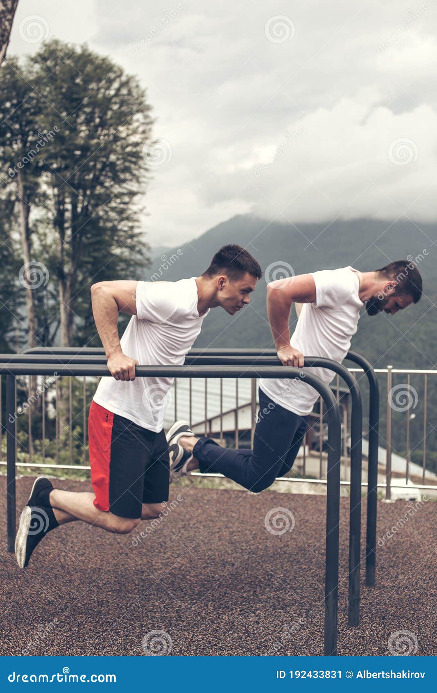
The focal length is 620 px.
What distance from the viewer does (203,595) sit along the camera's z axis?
3141 mm

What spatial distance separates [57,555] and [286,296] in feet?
6.94

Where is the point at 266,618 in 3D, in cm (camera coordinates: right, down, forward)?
(22, 126, 288)

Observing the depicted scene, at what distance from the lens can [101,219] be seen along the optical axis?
27.2 m

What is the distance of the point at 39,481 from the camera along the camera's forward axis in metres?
3.07

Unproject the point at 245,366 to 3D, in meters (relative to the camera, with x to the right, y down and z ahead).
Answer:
(0.11, 0.08, 2.58)

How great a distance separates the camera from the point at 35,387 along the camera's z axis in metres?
23.2

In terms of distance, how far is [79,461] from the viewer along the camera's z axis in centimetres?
1263

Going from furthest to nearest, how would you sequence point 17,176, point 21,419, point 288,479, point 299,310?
point 17,176 → point 21,419 → point 288,479 → point 299,310

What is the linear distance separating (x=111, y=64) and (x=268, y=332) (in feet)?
115

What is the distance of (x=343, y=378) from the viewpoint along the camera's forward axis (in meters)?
2.70

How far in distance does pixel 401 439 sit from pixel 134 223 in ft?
153

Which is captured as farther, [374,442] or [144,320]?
[374,442]

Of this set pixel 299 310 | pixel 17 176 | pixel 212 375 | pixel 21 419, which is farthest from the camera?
pixel 17 176

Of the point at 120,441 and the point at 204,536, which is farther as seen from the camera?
the point at 204,536

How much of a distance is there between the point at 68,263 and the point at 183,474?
77.9 feet

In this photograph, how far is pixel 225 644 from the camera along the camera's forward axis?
2.62 m

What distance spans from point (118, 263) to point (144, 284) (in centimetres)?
2515

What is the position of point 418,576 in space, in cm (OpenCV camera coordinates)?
(110, 127, 344)

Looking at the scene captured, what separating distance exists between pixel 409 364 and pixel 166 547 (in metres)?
62.5

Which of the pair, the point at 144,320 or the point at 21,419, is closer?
the point at 144,320

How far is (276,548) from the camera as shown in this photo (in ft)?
12.6

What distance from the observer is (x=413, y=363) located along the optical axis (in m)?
63.2
